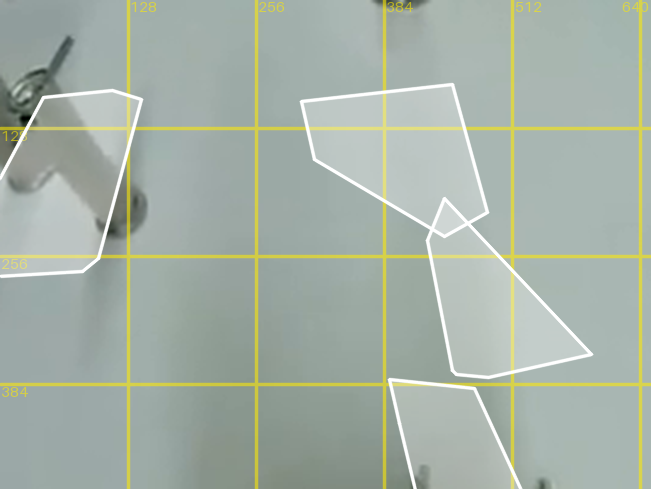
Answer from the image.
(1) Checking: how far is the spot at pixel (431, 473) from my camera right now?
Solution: About 4.6 inches.
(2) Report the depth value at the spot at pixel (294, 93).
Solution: About 7.1 inches.
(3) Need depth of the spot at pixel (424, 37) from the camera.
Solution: About 7.5 inches.
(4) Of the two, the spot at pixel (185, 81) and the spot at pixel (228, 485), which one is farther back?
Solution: The spot at pixel (185, 81).
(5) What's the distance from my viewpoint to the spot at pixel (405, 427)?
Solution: About 4.9 inches.
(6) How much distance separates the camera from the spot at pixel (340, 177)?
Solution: About 6.3 inches.
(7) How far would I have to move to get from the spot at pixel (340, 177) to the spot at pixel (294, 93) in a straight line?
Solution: About 1.7 inches.
